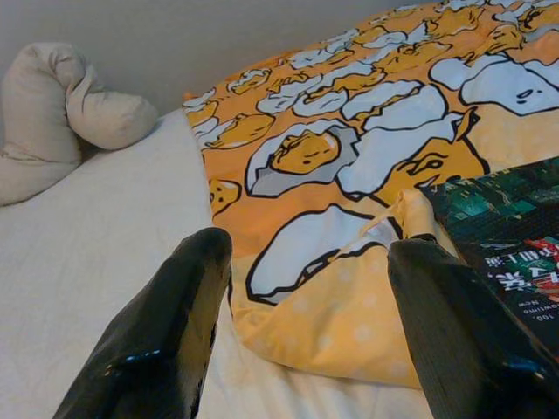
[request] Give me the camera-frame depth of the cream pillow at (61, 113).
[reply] The cream pillow at (61, 113) lies at roughly 88.7 centimeters from the camera.
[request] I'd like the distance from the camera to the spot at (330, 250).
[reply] In this image, the depth of the spot at (330, 250) is roughly 32.8 centimeters.
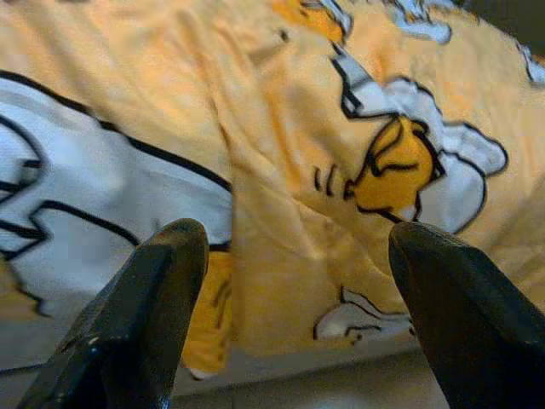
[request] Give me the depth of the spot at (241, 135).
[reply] The spot at (241, 135) lies at roughly 26.3 centimeters from the camera.
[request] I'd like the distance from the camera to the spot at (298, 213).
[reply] In this image, the depth of the spot at (298, 213) is roughly 29.3 centimeters.
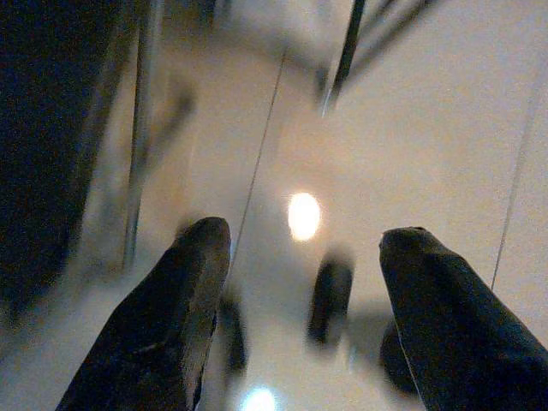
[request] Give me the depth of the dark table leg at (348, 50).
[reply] The dark table leg at (348, 50) lies at roughly 61.7 centimeters from the camera.
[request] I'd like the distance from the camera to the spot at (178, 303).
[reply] In this image, the depth of the spot at (178, 303) is roughly 6.5 centimeters.
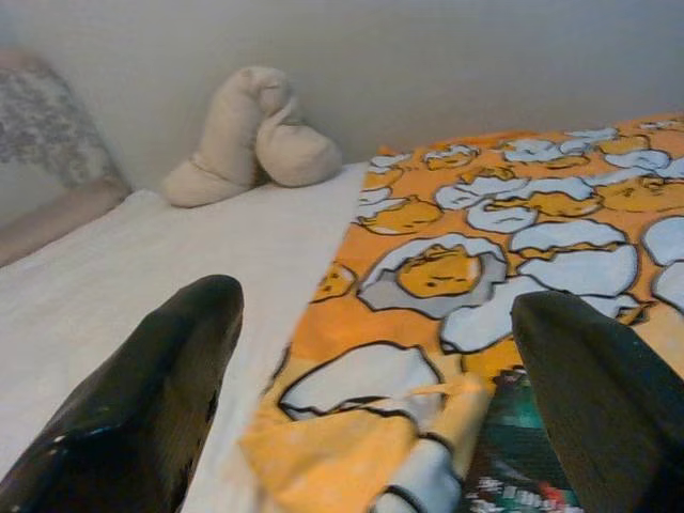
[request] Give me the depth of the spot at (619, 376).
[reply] The spot at (619, 376) lies at roughly 6.5 centimeters from the camera.
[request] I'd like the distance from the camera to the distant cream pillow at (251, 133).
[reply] In this image, the depth of the distant cream pillow at (251, 133) is roughly 106.1 centimeters.
